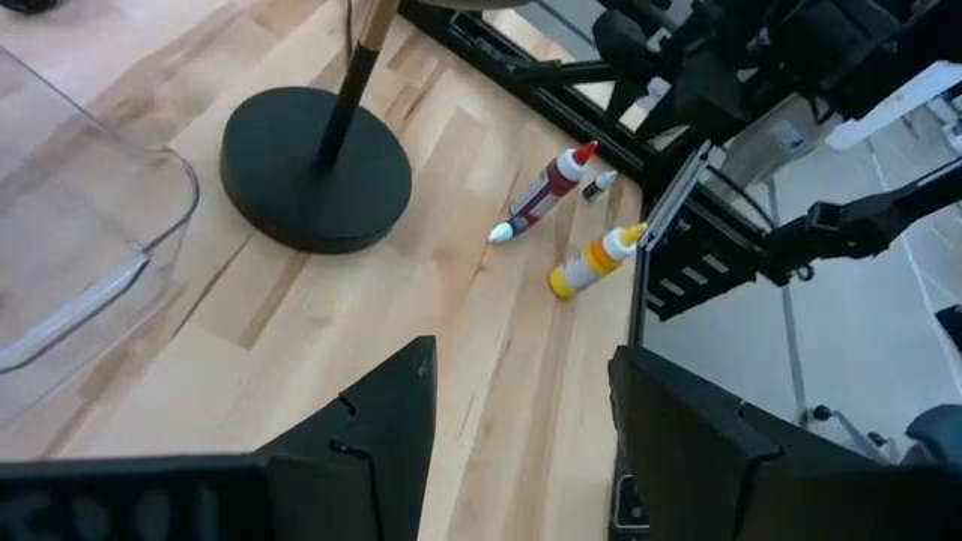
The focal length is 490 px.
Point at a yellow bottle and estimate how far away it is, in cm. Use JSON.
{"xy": [591, 263], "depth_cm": 45.5}
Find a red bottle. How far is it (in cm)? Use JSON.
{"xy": [547, 187], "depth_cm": 46.9}
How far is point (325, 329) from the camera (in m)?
0.362
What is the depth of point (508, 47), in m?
0.622
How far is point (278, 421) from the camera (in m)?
0.319
